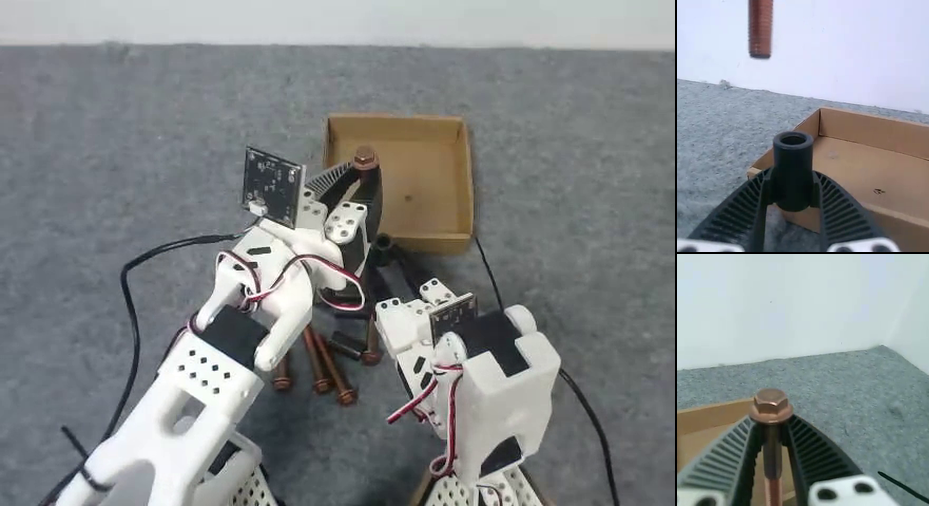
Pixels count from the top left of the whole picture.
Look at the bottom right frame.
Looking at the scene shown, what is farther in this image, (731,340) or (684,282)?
(731,340)

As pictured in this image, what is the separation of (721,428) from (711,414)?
0.099 ft

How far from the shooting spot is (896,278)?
65.7 centimetres

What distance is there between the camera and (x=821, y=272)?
0.532m

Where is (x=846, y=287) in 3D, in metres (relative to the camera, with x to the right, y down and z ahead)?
(0.105, -0.226, 0.587)

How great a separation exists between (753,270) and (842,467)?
45.3cm

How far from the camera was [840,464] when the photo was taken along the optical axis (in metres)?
0.086

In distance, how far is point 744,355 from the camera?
0.546 meters

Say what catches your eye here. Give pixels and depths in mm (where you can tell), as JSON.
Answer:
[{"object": "copper bolt", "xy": [771, 406]}, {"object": "cardboard box", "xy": [686, 429], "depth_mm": 335}]

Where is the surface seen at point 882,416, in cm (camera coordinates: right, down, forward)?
(15.3, 7.1, 46.7)

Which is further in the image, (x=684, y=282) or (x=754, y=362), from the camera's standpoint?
(x=754, y=362)

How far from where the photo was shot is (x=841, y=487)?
7.3 cm

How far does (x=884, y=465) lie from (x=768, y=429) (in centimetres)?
30.7

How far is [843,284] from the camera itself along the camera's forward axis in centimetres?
57.9

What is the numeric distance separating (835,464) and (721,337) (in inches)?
18.30

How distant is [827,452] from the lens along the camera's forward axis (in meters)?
0.093

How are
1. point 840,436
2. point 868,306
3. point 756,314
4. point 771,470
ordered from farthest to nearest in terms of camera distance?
point 868,306 → point 756,314 → point 840,436 → point 771,470

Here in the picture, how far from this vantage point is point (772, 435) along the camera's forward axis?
11.8 cm
